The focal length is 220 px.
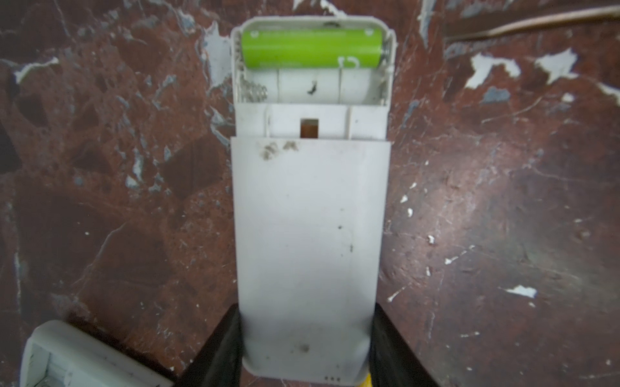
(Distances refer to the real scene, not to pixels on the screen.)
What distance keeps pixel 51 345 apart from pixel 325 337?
15.5 cm

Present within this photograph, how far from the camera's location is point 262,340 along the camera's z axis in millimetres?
83

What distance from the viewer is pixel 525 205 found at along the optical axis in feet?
0.28

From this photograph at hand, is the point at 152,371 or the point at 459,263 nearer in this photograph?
the point at 459,263

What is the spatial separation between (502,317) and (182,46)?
0.18m

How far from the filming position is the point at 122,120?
0.10m

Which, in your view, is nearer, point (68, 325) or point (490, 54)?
point (490, 54)

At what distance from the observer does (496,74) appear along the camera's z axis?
0.08 meters

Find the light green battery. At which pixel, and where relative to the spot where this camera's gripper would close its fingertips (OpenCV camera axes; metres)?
[312, 48], offset (0.002, -0.092, -0.027)

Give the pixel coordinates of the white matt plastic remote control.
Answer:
(308, 234)

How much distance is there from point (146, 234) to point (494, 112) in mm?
163

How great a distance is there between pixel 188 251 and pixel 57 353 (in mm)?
95

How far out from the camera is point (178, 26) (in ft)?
0.29

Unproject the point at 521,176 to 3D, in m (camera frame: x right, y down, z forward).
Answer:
(0.082, -0.006, 0.084)

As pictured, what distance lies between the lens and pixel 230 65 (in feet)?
0.29

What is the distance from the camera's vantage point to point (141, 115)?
0.10m

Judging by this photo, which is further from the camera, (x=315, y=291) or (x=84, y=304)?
(x=84, y=304)

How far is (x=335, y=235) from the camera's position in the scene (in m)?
0.07

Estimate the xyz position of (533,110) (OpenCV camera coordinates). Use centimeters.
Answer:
(8.2, -2.8, 7.9)
